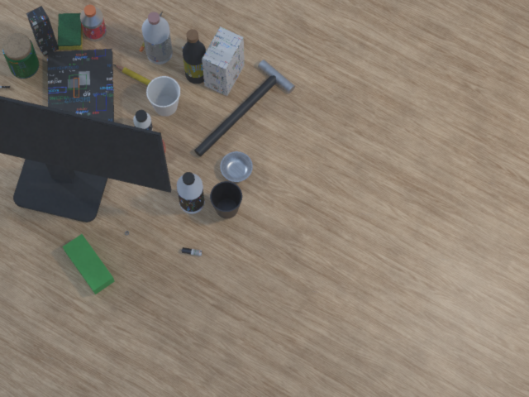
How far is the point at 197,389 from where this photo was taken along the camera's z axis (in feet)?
10.901

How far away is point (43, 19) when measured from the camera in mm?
3453

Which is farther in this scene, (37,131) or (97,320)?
(97,320)

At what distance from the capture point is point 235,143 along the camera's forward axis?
353.6cm

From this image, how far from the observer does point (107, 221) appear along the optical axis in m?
3.465

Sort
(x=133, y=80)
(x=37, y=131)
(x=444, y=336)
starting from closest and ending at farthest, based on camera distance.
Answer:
1. (x=37, y=131)
2. (x=444, y=336)
3. (x=133, y=80)

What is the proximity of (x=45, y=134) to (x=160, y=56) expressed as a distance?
52.2 cm

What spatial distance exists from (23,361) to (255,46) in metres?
1.023

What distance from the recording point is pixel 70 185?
137.27 inches

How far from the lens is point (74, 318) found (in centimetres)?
338.1

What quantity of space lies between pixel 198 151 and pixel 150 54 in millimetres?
296

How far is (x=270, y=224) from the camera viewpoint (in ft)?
11.361

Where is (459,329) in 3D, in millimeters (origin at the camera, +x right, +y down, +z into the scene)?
(483, 324, 3373)

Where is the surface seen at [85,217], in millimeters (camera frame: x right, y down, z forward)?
(-453, 47, 3458)

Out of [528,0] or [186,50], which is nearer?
[186,50]

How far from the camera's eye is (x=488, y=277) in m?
3.417

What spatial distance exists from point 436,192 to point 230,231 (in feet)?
1.758
